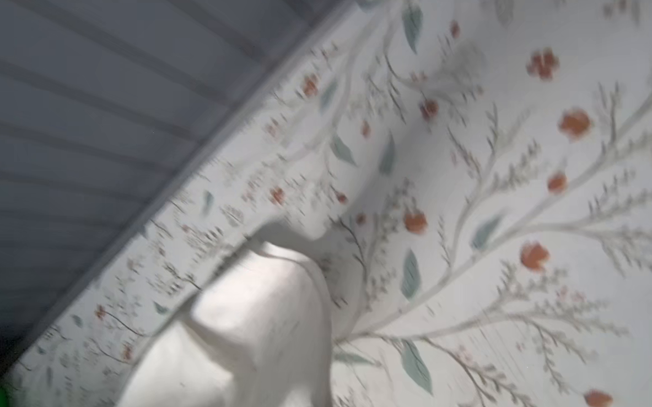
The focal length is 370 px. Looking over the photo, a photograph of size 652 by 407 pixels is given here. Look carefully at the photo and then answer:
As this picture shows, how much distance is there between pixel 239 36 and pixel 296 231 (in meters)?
0.166

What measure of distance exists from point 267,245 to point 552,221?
21.6cm

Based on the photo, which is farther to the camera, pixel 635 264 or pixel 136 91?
pixel 136 91

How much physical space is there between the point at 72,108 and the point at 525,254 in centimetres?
36.2

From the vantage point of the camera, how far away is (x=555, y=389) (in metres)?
0.198

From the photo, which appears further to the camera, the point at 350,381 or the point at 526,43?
the point at 350,381

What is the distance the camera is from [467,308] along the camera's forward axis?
0.229 meters

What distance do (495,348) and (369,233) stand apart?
0.353ft

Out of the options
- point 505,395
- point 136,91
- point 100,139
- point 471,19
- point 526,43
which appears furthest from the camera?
point 100,139

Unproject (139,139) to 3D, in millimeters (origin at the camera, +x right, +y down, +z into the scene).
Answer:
(-187, -60, 377)

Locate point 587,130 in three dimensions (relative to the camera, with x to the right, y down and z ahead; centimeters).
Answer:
(14.7, -3.8, 20.8)

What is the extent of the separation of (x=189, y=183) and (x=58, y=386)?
33.8 centimetres

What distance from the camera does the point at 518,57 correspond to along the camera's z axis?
0.233 m

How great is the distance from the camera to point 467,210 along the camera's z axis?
237mm

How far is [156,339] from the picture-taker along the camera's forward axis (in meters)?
0.389

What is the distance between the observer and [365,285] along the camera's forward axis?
269 millimetres

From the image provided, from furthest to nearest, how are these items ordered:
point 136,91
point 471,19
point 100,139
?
point 100,139 → point 136,91 → point 471,19

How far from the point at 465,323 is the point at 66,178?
392 mm

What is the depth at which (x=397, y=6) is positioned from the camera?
28.6 centimetres

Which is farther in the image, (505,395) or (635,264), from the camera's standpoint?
(505,395)

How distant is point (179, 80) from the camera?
34.0cm

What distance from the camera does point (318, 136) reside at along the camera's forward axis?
31.0 centimetres

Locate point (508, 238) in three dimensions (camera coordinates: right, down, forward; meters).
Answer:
(0.110, 0.020, 0.222)
